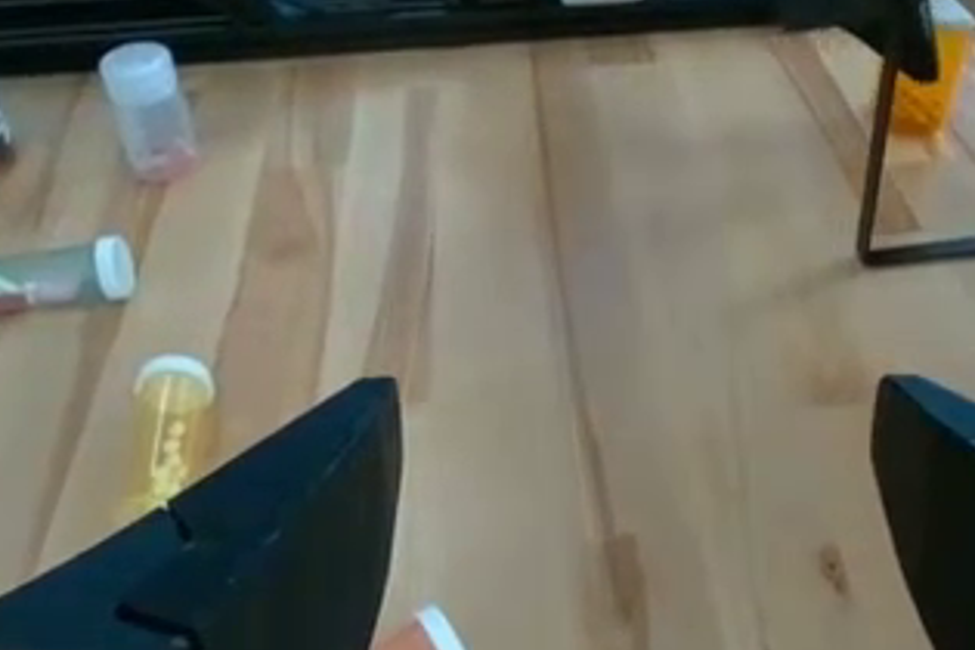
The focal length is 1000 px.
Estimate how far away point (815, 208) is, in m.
0.46
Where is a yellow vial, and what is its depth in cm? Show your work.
Location: (177, 385)
Edge pixels: (133, 435), (210, 437)
Apparent size = sqrt((210 - 133)**2 + (437 - 435)**2) = 77 px
Physical size ~ 2.6 cm
Depth = focal length * physical size / apparent size = 1000 * 2.6 / 77 = 33.8 cm
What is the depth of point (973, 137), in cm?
50.4
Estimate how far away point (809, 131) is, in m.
0.51
